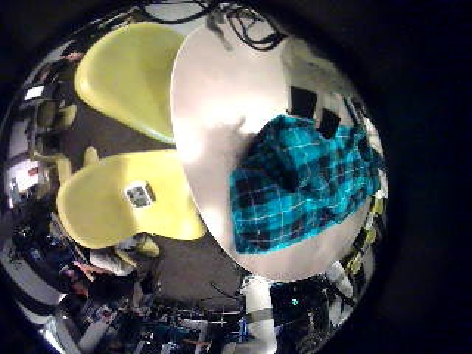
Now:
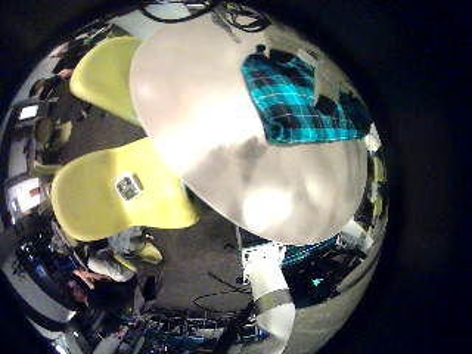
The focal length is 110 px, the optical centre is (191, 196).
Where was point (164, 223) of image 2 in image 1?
[172, 234]
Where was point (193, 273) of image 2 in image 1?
[188, 269]
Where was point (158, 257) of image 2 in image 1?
[157, 251]
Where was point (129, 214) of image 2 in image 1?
[137, 220]
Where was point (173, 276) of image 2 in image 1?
[168, 270]
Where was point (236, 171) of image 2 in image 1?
hidden
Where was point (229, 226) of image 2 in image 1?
hidden
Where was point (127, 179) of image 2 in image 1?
[139, 188]
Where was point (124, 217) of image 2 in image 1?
[133, 223]
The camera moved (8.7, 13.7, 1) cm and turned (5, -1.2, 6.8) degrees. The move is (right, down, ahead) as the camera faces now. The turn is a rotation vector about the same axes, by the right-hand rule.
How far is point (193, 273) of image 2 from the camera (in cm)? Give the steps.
Same point in image 1: (188, 269)
Lens distortion: too large to triangulate
Depth by eye ≈ 134.2 cm
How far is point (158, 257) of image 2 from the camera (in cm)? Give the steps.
Same point in image 1: (157, 251)
Lens distortion: too large to triangulate
Depth by eye ≈ 127.4 cm
